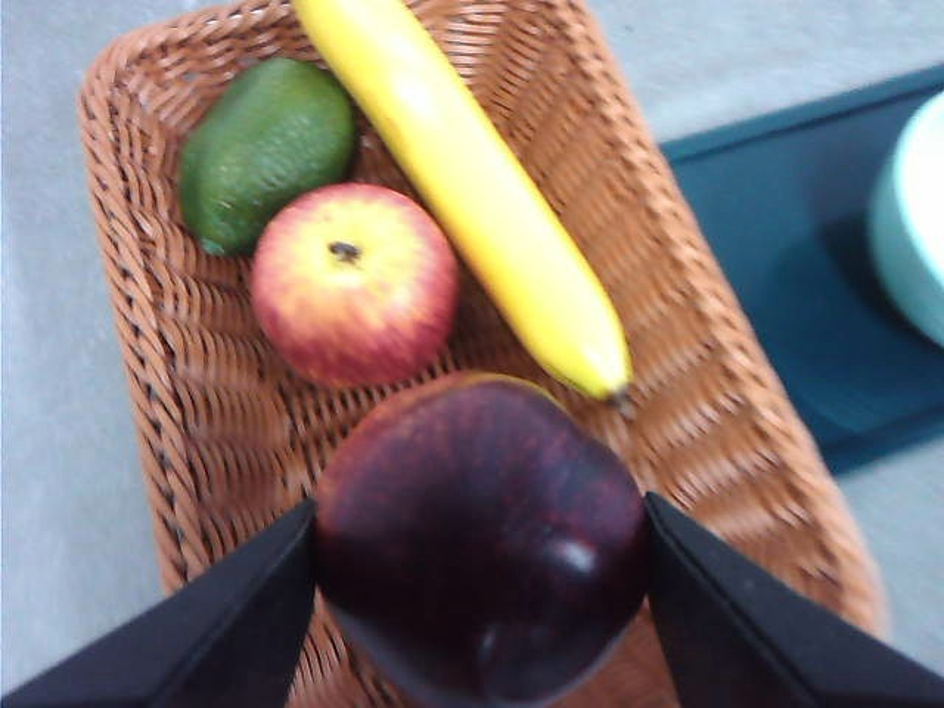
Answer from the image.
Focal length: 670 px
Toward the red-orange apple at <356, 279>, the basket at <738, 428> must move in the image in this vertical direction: up.
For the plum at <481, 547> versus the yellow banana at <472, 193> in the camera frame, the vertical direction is down.
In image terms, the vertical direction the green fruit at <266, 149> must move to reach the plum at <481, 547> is down.
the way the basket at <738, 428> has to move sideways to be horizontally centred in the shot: left.
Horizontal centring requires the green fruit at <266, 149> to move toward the right.
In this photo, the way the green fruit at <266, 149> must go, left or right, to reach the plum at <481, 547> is right.
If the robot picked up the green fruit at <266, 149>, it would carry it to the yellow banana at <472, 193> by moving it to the right in the frame.
